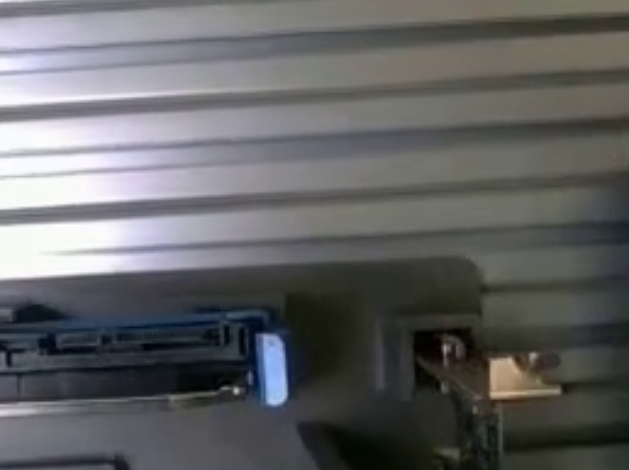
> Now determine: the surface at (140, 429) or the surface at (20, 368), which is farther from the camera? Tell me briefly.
The surface at (140, 429) is more distant.
